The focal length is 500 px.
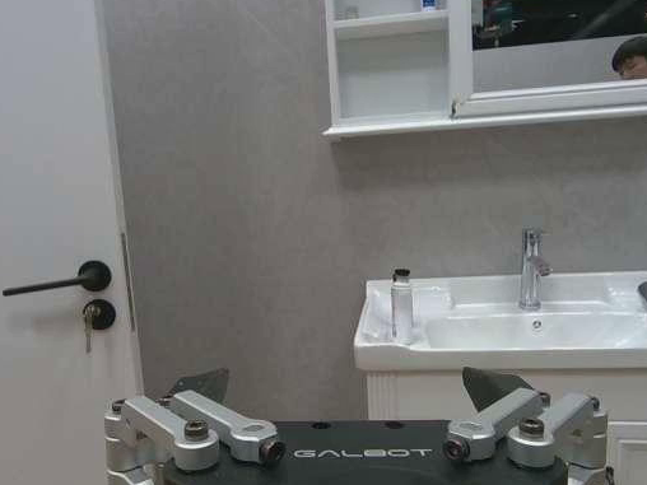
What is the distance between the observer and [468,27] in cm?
114.2

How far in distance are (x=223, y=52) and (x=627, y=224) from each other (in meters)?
1.120

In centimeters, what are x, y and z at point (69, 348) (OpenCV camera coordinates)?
(-43.3, 18.0, 84.2)

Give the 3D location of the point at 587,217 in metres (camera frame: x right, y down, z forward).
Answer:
(0.662, -0.063, 1.263)

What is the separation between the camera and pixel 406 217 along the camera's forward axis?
131.8 cm

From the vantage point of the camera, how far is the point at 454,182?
4.246 feet

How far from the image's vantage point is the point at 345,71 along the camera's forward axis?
1.296m

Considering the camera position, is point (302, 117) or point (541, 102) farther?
point (302, 117)

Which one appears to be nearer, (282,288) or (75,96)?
(75,96)

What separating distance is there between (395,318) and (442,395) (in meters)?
0.178

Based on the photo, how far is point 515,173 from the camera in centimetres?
127.4

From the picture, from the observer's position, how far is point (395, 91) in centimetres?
128.6

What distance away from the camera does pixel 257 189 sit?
4.464ft

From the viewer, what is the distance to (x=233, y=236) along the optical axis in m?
1.382

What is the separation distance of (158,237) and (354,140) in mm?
605

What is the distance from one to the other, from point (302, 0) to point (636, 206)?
982mm

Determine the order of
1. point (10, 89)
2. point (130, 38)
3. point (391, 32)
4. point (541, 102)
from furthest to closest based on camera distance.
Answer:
point (130, 38), point (391, 32), point (541, 102), point (10, 89)

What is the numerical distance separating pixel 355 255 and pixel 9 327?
0.807 m

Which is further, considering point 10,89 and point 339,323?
point 339,323

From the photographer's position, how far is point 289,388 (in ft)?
4.617

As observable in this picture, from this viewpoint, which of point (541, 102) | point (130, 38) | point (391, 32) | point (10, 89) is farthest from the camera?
point (130, 38)

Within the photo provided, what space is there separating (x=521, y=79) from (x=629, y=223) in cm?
45.5

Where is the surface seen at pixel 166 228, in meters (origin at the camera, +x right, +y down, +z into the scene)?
(-0.439, -0.038, 1.403)
